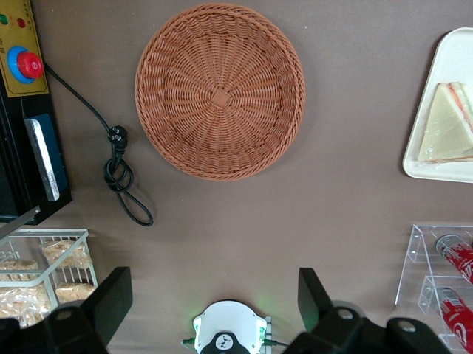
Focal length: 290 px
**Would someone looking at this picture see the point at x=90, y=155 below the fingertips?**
No.

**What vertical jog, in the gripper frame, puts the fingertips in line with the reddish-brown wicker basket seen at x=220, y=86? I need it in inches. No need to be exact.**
6 in up.

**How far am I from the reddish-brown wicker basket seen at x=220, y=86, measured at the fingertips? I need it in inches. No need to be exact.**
About 16 in.

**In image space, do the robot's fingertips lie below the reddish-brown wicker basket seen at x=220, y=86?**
Yes.

